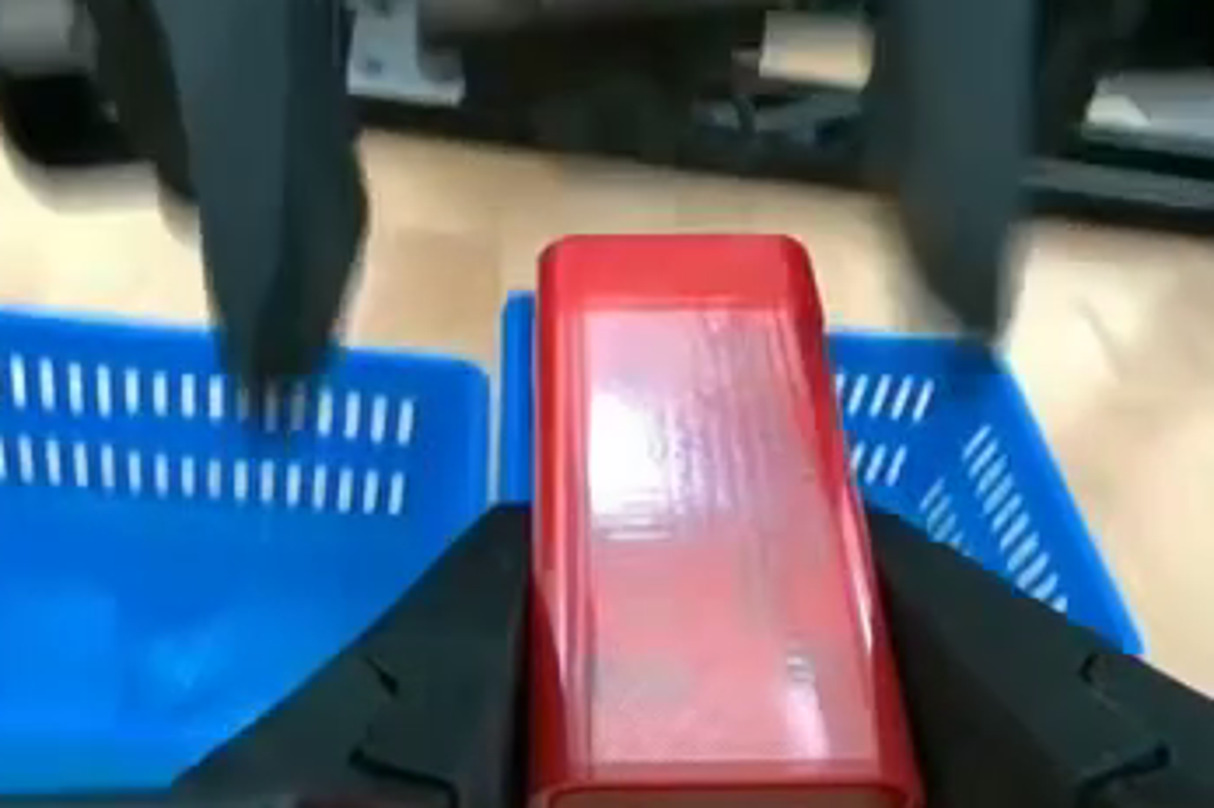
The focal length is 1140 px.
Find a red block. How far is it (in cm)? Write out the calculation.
Pixel: (711, 536)
Edge pixels: (530, 598), (883, 598)
Apparent size = 883 - 530 = 353 px
Actual size ≈ 2.7 cm
Distance = focal length * actual size / apparent size = 1140 * 2.7 / 353 = 8.7 cm
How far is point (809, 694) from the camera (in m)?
0.079
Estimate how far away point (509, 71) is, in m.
0.175
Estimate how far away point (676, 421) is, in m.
0.095
